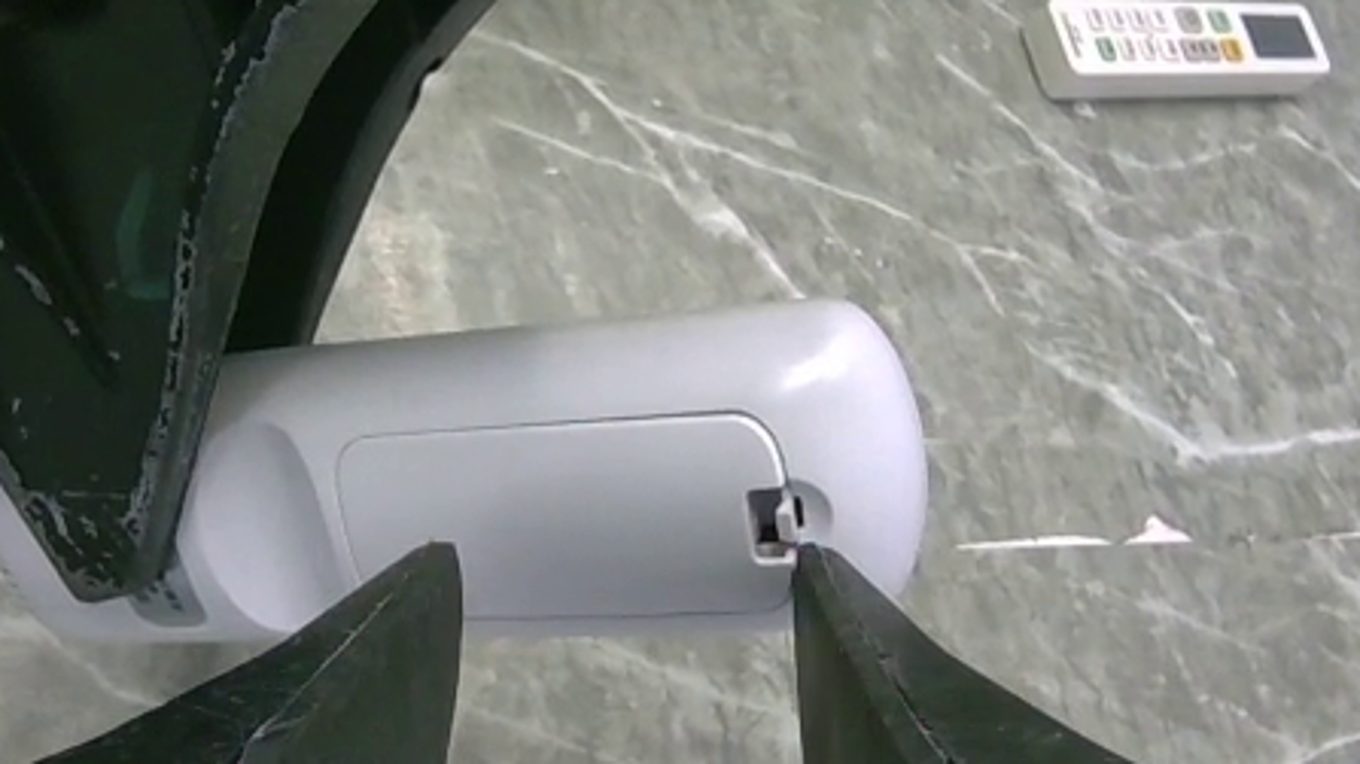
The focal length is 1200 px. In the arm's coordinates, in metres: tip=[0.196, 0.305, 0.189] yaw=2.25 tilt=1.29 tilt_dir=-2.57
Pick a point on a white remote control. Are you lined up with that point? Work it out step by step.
White remote control: at (1090, 44)
Where the gripper would land if lowered vertically: (605, 593)
Error right in the image ≈ 0.239 m
Error up in the image ≈ 0.281 m
Image right, in the arm's axes = (cos(yaw), sin(yaw)) = (cos(2.25), sin(2.25)) = (-0.628, 0.778)
Image up, in the arm's axes = (-sin(yaw), cos(yaw)) = (-0.778, -0.628)
Move = error right · image right + error up · image up = 0.239 · (-0.628, 0.778) + 0.281 · (-0.778, -0.628) = (-0.369, 0.009) m
New position = tip + move = (0.196, 0.305) + (-0.369, 0.009) = (-0.173, 0.314) m
Length of the move = √((-0.369)² + 0.009²) = 0.369 m
Lined up (within 0.02 m)? 0.369 ≥ 0.02, so no
